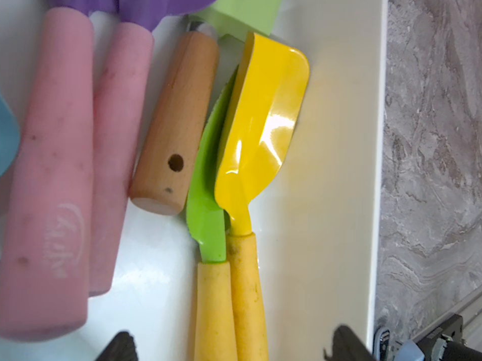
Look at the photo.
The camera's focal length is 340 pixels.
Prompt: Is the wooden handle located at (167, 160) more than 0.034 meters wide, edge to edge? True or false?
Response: false

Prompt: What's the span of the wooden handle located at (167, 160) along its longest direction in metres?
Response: 0.080

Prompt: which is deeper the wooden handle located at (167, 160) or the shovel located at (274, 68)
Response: shovel

